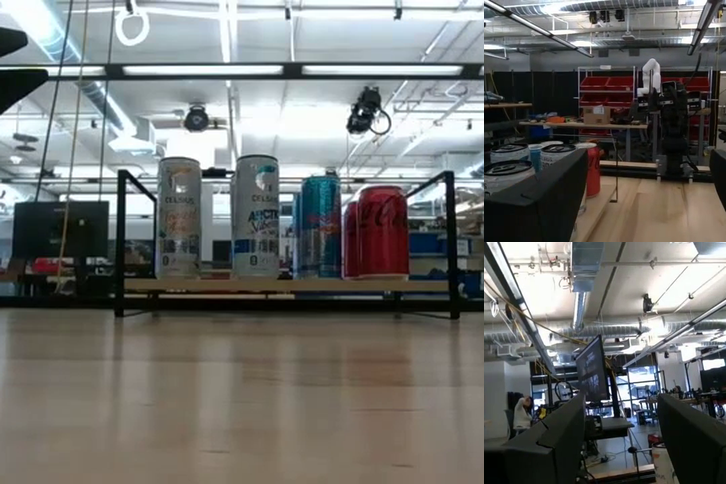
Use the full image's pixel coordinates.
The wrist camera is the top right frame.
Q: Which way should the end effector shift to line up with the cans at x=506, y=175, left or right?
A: Pretty sure it's left.
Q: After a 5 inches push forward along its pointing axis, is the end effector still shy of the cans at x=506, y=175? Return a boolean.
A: false
